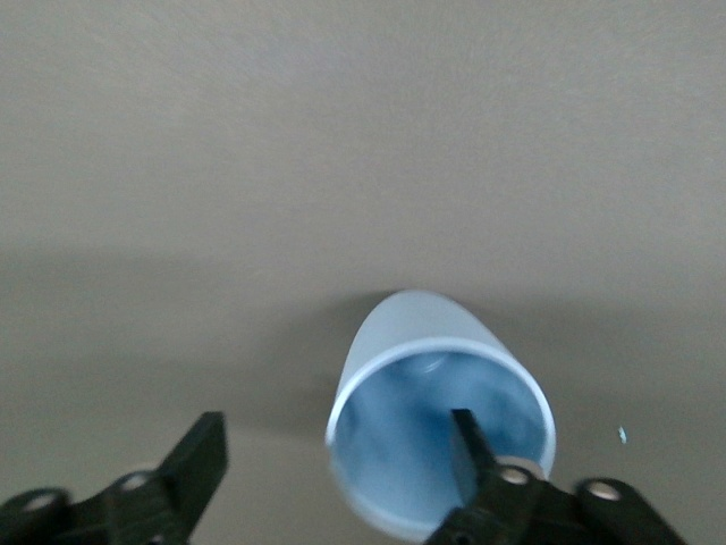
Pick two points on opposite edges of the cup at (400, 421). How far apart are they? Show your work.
Real size ~ 7.4 cm
Edges: (330, 457), (516, 362)
Size in pixels = sqrt((516 - 330)**2 + (457 - 362)**2) = 209 px
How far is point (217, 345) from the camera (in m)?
0.246
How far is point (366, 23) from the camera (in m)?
0.208
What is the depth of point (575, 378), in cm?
25.2
